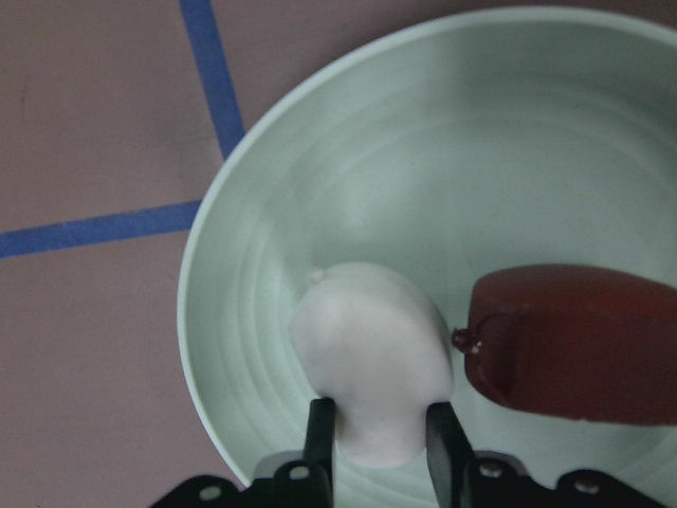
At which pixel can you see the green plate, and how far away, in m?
(264, 200), 0.161 m

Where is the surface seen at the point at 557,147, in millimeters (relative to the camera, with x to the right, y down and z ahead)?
(64, -32, 151)

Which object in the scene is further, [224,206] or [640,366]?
[224,206]

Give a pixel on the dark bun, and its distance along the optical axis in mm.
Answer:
[570, 345], 128 mm

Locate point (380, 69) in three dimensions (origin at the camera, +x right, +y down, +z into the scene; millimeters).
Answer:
(9, -51, 136)

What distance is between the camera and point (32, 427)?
9.25 inches

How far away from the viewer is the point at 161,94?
16.3cm

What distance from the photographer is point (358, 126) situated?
0.151m

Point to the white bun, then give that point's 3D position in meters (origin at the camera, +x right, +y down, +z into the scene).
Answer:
(369, 349), at (0.007, 0.030, 0.155)

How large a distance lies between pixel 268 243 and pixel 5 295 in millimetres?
121

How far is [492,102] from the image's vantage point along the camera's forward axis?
145mm

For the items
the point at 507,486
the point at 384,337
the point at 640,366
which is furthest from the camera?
the point at 384,337

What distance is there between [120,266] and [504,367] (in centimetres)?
14.6

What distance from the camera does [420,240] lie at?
0.170 meters

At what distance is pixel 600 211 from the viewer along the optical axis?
0.517 ft

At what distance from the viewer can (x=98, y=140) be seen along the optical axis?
0.172 m

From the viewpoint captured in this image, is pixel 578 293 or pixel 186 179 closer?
pixel 578 293

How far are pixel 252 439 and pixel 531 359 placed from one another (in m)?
0.112

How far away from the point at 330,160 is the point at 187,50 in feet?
0.187

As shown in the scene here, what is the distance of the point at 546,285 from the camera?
13.9cm
